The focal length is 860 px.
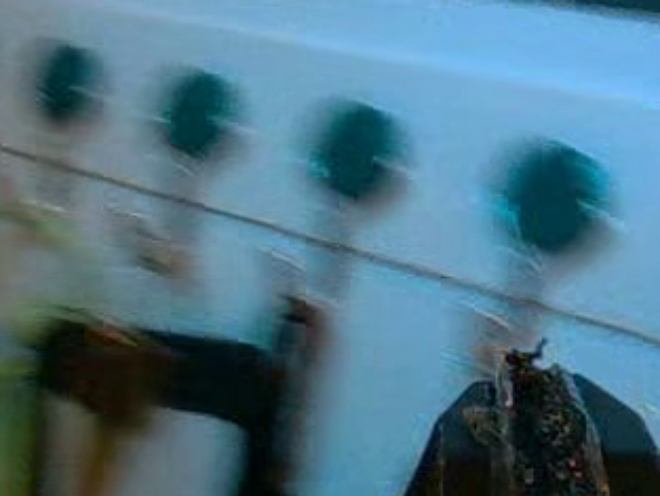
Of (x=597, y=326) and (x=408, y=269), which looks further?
(x=408, y=269)

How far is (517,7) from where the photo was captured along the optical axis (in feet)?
0.529

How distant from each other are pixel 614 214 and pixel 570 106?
2.2 centimetres

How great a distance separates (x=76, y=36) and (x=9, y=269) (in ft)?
0.194

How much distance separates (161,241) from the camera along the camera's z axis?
199 millimetres

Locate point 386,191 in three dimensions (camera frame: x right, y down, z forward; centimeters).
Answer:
(1.2, -1.1, 17.0)

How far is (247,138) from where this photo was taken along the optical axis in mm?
188

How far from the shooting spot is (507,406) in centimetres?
9.2

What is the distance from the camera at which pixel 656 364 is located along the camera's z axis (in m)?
0.140

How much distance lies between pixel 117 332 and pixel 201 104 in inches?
2.09

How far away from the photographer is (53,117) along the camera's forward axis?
0.218 metres

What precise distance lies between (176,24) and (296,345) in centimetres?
8.0

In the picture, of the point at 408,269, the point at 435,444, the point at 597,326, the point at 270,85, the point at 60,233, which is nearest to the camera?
the point at 435,444

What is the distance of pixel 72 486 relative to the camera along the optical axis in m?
0.200

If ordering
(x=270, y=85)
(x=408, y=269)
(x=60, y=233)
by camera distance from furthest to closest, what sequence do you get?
(x=60, y=233) > (x=270, y=85) > (x=408, y=269)

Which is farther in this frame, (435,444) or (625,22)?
(625,22)

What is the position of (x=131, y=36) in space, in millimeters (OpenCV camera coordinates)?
(-45, -49, 208)

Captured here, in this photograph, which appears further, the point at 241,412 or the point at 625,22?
the point at 241,412

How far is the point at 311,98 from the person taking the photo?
181mm

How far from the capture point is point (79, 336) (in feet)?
0.647

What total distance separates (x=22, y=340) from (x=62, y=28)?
3.00 inches

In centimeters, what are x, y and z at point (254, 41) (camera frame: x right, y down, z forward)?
(-1.6, -4.5, 19.0)

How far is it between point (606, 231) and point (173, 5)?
114 mm
